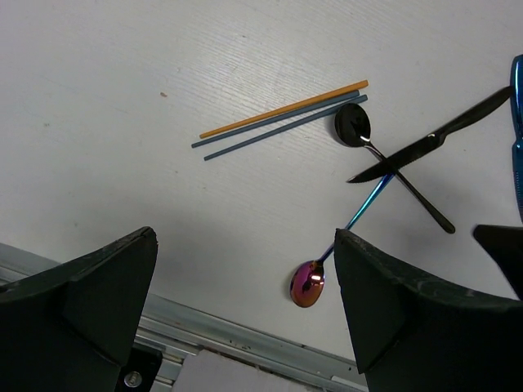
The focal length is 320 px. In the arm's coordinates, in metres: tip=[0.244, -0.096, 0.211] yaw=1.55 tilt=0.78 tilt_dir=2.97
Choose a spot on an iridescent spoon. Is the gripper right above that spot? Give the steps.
Iridescent spoon: at (307, 281)
Where the gripper would land: (224, 192)
Error right in the image ≈ 0.089 m
Error up in the image ≈ -0.097 m
Image right, in the arm's axes = (cos(yaw), sin(yaw)) = (cos(1.55), sin(1.55)) = (0.021, 1.000)
Image up, in the arm's axes = (-sin(yaw), cos(yaw)) = (-1.000, 0.021)
Move = error right × image right + error up × image up = 0.089 × (0.021, 1.000) + (-0.097) × (-1.000, 0.021) = (0.099, 0.087) m
Target = tip + move = (0.244, -0.096) + (0.099, 0.087) = (0.343, -0.009) m
Distance to move = √(0.099² + 0.087²) = 0.132 m
Lined up (within 0.02 m)? 0.132 ≥ 0.02, so no
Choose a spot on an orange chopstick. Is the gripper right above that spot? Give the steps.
Orange chopstick: at (364, 83)
Where the gripper would land: (224, 192)
Error right in the image ≈ 0.151 m
Error up in the image ≈ 0.116 m
Image right, in the arm's axes = (cos(yaw), sin(yaw)) = (cos(1.55), sin(1.55)) = (0.021, 1.000)
Image up, in the arm's axes = (-sin(yaw), cos(yaw)) = (-1.000, 0.021)
Move = error right × image right + error up × image up = 0.151 × (0.021, 1.000) + 0.116 × (-1.000, 0.021) = (-0.113, 0.153) m
Target = tip + move = (0.244, -0.096) + (-0.113, 0.153) = (0.131, 0.057) m
Distance to move = √((-0.113)² + 0.153²) = 0.190 m
Lined up (within 0.02 m)? 0.190 ≥ 0.02, so no
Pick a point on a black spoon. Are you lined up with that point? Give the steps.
Black spoon: at (351, 122)
Where the gripper would land: (224, 192)
Error right in the image ≈ 0.132 m
Error up in the image ≈ 0.074 m
Image right, in the arm's axes = (cos(yaw), sin(yaw)) = (cos(1.55), sin(1.55)) = (0.021, 1.000)
Image up, in the arm's axes = (-sin(yaw), cos(yaw)) = (-1.000, 0.021)
Move = error right × image right + error up × image up = 0.132 × (0.021, 1.000) + 0.074 × (-1.000, 0.021) = (-0.071, 0.134) m
Target = tip + move = (0.244, -0.096) + (-0.071, 0.134) = (0.173, 0.038) m
Distance to move = √((-0.071)² + 0.134²) = 0.152 m
Lined up (within 0.02 m)? 0.152 ≥ 0.02, so no
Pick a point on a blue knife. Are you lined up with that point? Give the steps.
Blue knife: at (518, 116)
Where the gripper would land: (224, 192)
Error right in the image ≈ 0.341 m
Error up in the image ≈ 0.085 m
Image right, in the arm's axes = (cos(yaw), sin(yaw)) = (cos(1.55), sin(1.55)) = (0.021, 1.000)
Image up, in the arm's axes = (-sin(yaw), cos(yaw)) = (-1.000, 0.021)
Move = error right × image right + error up × image up = 0.341 × (0.021, 1.000) + 0.085 × (-1.000, 0.021) = (-0.078, 0.343) m
Target = tip + move = (0.244, -0.096) + (-0.078, 0.343) = (0.166, 0.247) m
Distance to move = √((-0.078)² + 0.343²) = 0.352 m
Lined up (within 0.02 m)? 0.352 ≥ 0.02, so no
